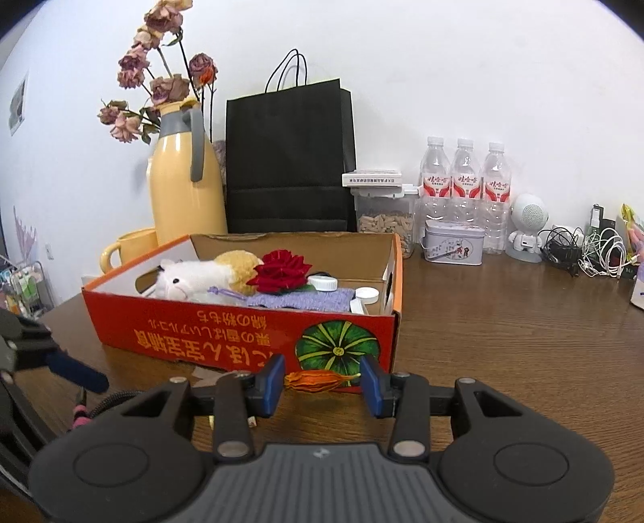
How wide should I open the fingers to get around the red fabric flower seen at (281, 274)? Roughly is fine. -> Edge to edge, the red fabric flower seen at (281, 274) spans 50 millimetres.
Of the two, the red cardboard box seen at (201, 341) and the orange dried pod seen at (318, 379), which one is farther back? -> Between the red cardboard box seen at (201, 341) and the orange dried pod seen at (318, 379), the greater distance from the camera belongs to the red cardboard box.
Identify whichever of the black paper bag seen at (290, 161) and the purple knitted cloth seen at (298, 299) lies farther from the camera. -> In terms of distance to the camera, between the black paper bag seen at (290, 161) and the purple knitted cloth seen at (298, 299) the larger belongs to the black paper bag.
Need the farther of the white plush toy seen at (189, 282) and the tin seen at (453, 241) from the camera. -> Of the pair the white plush toy seen at (189, 282) and the tin seen at (453, 241), the one farther out is the tin.
